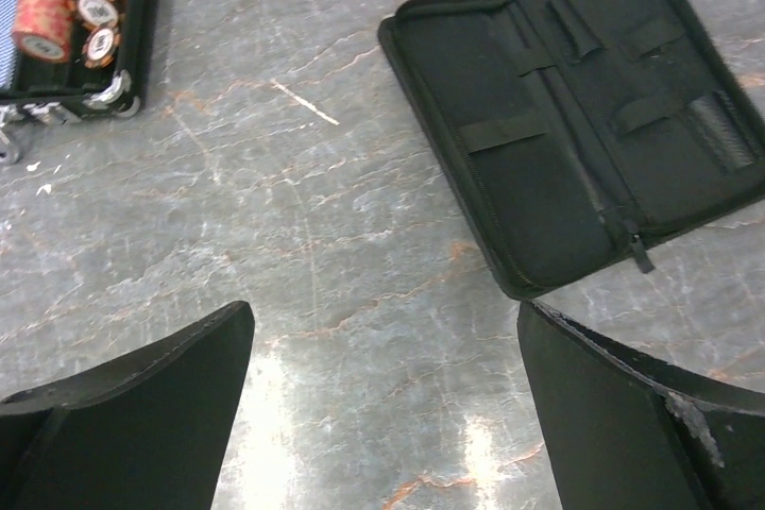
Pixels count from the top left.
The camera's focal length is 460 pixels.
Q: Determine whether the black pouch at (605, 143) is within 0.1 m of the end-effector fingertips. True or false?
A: False
